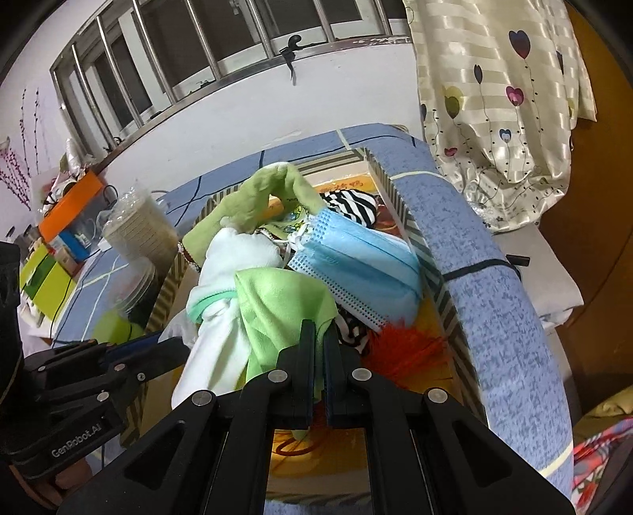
Q: How wide is the blue face mask @ (370,270) from the gripper's point of view?
A: approximately 5 centimetres
Q: I'd like the distance from the camera to the blue face mask @ (370,270).
A: approximately 14 centimetres
Q: what is distance of the light green cloth @ (282,181) to the camera
A: approximately 18 centimetres
